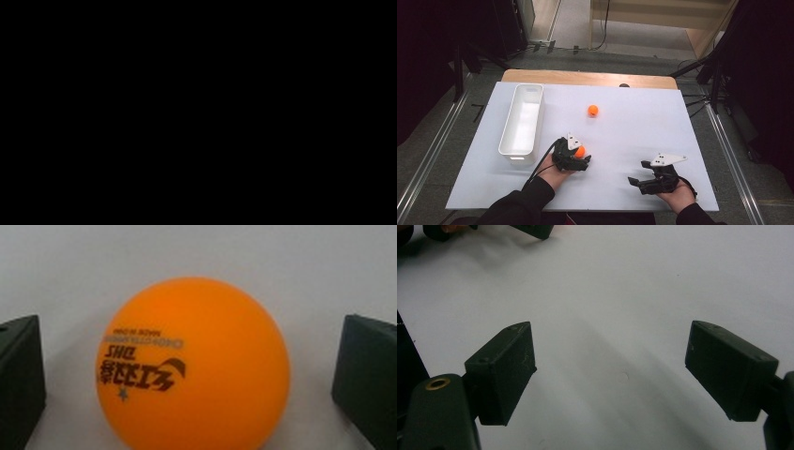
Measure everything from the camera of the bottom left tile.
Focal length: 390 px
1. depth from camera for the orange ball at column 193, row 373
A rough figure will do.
~7cm
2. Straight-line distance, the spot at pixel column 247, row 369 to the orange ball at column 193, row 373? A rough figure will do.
~1cm
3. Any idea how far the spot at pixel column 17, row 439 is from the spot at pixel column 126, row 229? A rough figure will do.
~8cm
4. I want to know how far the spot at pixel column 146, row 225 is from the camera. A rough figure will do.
~13cm
